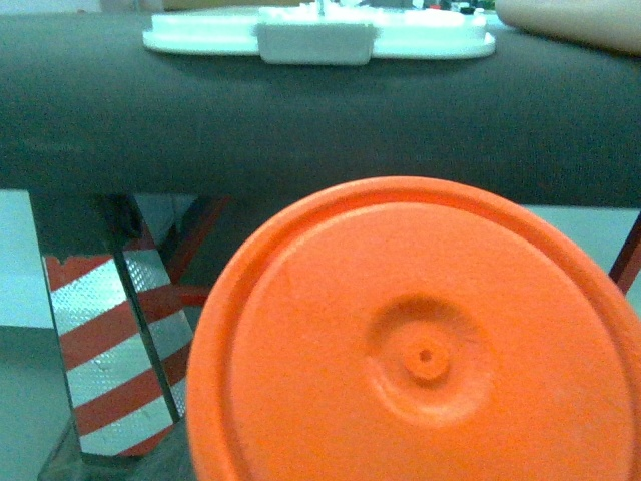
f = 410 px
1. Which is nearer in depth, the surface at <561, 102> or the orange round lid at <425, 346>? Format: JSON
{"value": "orange round lid at <425, 346>"}
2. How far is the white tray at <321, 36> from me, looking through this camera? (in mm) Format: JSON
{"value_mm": 201}
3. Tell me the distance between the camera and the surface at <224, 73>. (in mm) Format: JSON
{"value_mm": 216}
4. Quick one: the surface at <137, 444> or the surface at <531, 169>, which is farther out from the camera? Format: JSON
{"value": "surface at <137, 444>"}
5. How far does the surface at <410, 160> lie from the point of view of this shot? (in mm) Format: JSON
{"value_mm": 217}
